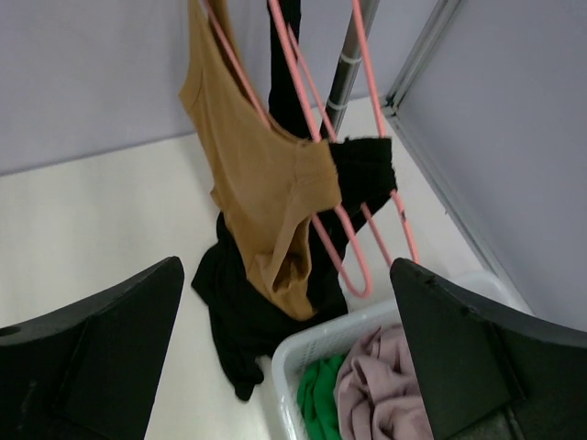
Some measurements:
With the gripper as reference, the white basket at <331, 338> sits to the right.
Projected onto the approach axis, the distance from the fingertips to the green garment at <316, 402> comes to 3 cm.
Horizontally, the grey garment at <380, 405> is offset from the gripper to the right.
